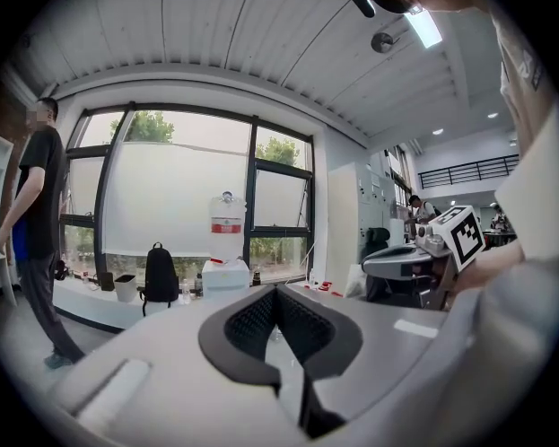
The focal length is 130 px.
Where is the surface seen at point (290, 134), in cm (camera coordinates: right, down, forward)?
(16.8, -137.0, 184.5)

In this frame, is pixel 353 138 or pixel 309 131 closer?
pixel 309 131

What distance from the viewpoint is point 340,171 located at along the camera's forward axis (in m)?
1.50

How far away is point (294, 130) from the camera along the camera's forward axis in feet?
6.12

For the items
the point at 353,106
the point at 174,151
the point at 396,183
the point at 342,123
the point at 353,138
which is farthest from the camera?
the point at 396,183

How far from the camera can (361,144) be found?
7.301 feet

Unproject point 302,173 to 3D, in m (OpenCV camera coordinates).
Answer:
(0.337, -0.718, 1.866)

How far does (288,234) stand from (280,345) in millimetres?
1244

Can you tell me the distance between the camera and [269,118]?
5.283 feet

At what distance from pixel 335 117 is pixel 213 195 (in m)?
2.18

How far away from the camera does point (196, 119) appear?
4.186 feet

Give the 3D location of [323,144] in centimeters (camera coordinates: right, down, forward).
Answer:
(64.5, -114.6, 176.1)

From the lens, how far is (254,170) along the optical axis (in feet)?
5.00

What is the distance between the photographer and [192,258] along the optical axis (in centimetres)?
130.9

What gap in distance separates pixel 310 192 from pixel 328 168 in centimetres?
43.5

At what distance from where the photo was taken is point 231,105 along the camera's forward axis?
1316 millimetres

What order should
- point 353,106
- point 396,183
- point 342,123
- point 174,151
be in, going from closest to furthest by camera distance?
point 174,151 → point 353,106 → point 342,123 → point 396,183

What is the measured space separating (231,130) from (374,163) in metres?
2.88

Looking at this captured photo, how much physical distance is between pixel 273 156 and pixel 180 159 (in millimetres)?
1169

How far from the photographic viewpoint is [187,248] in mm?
1274

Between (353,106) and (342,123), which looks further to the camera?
(342,123)

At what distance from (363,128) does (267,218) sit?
2.49 metres

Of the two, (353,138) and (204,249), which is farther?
(353,138)
